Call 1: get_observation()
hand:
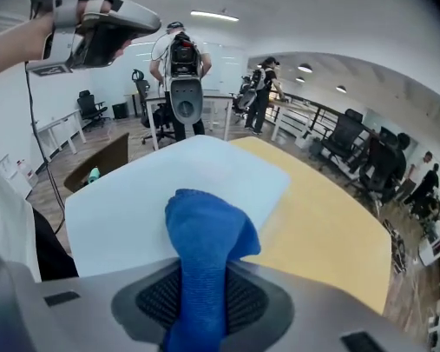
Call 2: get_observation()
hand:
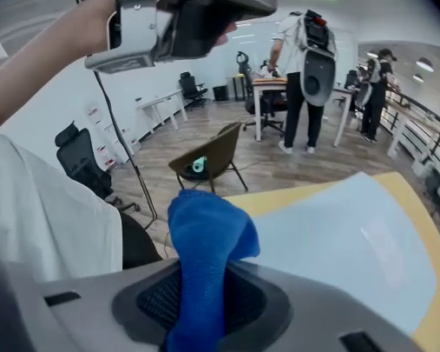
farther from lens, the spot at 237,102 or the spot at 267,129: The spot at 237,102
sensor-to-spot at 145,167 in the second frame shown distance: 189 cm
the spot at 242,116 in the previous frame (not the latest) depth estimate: 420 cm
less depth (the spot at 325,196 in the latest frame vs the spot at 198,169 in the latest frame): The spot at 325,196 in the latest frame
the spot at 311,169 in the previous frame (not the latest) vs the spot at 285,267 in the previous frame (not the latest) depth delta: 23 cm
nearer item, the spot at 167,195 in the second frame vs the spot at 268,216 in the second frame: The spot at 268,216 in the second frame
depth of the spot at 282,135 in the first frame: 319 cm
